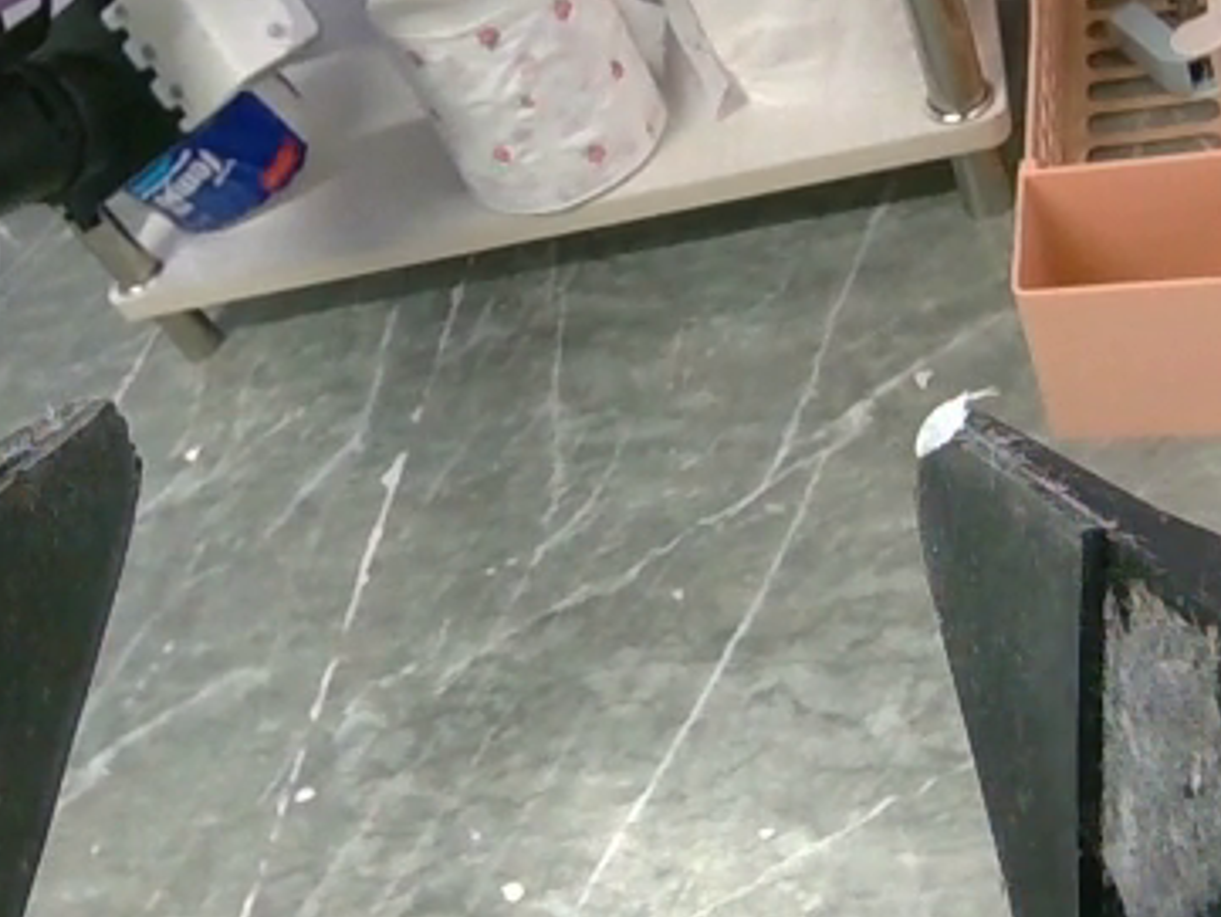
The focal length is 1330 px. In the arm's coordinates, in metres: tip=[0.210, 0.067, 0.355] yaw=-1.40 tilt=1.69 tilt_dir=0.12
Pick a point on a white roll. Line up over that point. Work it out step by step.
White roll: pixel (498, 8)
Going straight down, the gripper lands: below the picture
Offset right in the picture ≈ -0.106 m
Offset up in the picture ≈ 0.400 m
Picture right, in the arm's axes = (cos(yaw), sin(yaw)) = (cos(-1.40), sin(-1.40)) = (0.170, -0.985)
Picture up, in the arm's axes = (-sin(yaw), cos(yaw)) = (0.985, 0.170)
Move = offset right × picture right + offset up × picture up = -0.106 × (0.170, -0.985) + 0.400 × (0.985, 0.170) = (0.376, 0.172) m
Target = tip + move = (0.210, 0.067) + (0.376, 0.172) = (0.586, 0.239) m
Length of the move = √(0.376² + 0.172²) = 0.413 m
Lined up before moving (within 0.02 m)? 0.413 ≥ 0.02, so no
